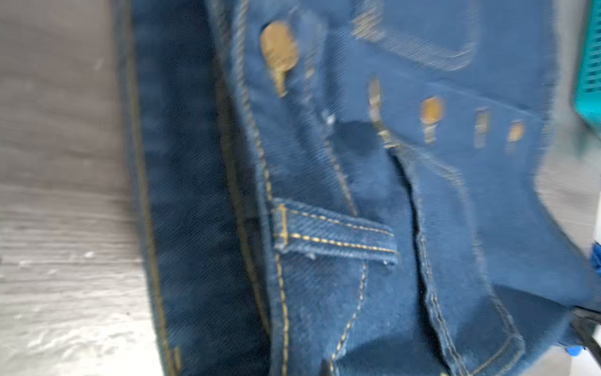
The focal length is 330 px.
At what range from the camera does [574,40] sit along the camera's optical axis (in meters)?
0.446

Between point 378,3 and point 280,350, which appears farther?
point 378,3

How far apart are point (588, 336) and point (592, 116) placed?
29.7cm

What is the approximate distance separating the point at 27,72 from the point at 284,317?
0.114 metres

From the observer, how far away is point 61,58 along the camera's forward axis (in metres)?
0.114

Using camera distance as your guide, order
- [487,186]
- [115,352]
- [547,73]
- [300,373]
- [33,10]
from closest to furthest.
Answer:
[300,373] < [33,10] < [115,352] < [487,186] < [547,73]

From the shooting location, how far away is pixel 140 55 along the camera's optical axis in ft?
0.409

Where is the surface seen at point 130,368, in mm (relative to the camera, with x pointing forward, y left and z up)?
(137, 74, -74)

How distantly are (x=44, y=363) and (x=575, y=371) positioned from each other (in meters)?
0.904

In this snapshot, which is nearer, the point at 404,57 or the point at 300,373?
the point at 300,373

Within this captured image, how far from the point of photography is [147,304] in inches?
5.50

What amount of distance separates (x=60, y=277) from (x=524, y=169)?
14.95 inches

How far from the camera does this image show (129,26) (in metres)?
0.123

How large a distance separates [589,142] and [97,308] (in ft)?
2.274

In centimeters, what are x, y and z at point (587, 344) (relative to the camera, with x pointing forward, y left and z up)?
(32.9, -28.6, -14.8)

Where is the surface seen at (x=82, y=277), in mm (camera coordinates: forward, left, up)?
(124, 85, -33)

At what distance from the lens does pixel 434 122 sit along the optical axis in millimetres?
214

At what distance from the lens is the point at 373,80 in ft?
0.565

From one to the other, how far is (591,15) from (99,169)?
62.7cm

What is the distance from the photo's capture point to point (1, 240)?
0.355ft

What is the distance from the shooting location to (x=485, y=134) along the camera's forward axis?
262 mm

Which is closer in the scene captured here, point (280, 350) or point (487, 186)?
point (280, 350)

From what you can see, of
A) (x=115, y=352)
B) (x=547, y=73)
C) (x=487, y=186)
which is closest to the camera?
(x=115, y=352)
